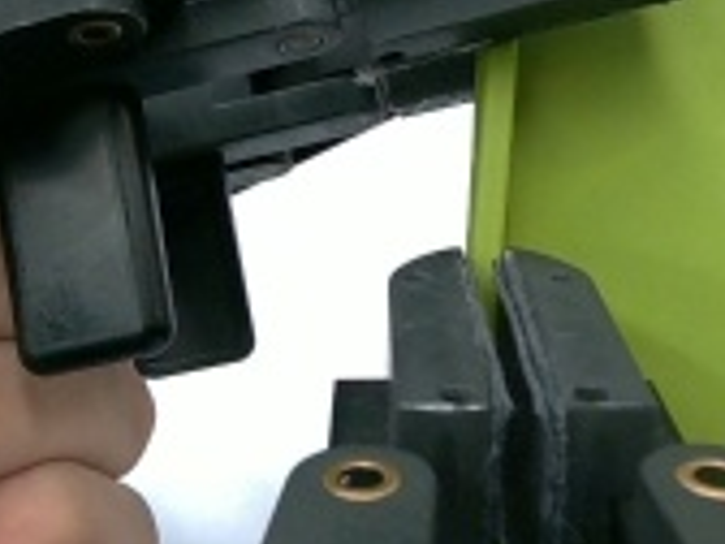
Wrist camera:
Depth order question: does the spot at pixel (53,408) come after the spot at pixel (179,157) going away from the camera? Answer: no
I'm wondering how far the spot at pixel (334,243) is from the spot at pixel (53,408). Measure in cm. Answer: 20.6cm
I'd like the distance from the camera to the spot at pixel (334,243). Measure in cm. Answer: 30.8cm
